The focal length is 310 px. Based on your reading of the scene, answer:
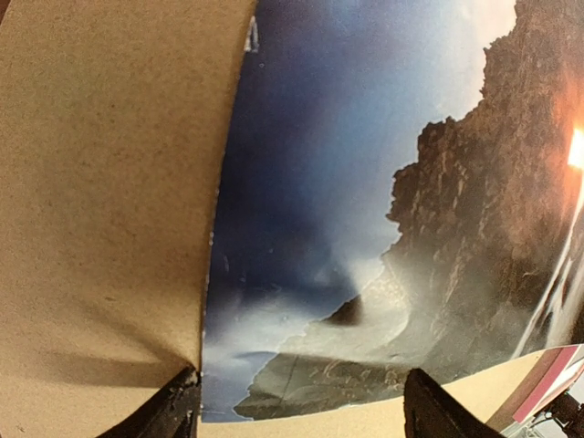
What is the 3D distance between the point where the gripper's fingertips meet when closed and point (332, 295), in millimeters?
33

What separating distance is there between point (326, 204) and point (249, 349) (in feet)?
0.173

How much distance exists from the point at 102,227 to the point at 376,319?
0.093m

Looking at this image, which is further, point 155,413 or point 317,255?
point 317,255

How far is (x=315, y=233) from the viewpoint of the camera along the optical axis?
8.4 centimetres

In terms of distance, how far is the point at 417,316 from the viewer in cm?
11.5

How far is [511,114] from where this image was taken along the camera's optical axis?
0.306 ft

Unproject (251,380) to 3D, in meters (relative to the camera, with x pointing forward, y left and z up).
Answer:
(0.100, 0.017, -0.054)

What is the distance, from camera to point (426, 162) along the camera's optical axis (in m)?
0.088

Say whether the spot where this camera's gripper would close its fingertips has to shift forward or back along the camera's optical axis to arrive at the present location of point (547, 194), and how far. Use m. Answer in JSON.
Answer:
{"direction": "forward", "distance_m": 0.027}

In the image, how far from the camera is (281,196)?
0.077 metres

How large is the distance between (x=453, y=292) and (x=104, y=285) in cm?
12.8

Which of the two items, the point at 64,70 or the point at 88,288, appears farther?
the point at 88,288

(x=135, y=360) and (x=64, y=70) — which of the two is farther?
(x=135, y=360)

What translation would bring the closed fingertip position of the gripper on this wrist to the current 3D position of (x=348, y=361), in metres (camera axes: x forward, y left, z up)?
(0.019, -0.018, 0.001)

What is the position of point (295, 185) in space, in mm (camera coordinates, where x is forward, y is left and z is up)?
(77, 1, 11)

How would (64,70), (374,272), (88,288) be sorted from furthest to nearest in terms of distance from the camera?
(374,272) > (88,288) > (64,70)

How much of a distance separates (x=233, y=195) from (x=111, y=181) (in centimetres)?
3.0

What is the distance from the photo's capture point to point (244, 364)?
0.314ft

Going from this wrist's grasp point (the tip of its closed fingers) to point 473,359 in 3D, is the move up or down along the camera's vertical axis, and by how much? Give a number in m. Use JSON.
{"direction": "down", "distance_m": 0.026}

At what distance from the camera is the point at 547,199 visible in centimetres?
12.1

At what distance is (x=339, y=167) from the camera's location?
79 millimetres

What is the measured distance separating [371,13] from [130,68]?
0.199 ft

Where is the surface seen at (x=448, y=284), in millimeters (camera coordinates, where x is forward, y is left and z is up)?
(114, -60, -23)

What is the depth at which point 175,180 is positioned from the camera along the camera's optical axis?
0.068 meters

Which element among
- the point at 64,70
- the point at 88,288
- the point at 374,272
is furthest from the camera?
the point at 374,272

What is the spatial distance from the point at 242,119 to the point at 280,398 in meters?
0.101
